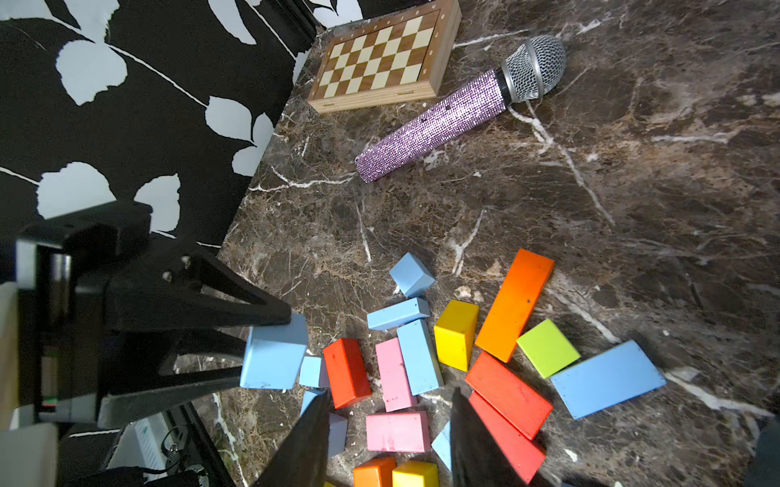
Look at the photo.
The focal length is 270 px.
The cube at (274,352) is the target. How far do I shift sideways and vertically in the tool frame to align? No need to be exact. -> left 6 centimeters; down 2 centimeters
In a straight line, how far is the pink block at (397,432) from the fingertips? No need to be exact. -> 19 centimeters
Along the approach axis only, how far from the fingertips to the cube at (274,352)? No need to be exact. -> 4 centimeters
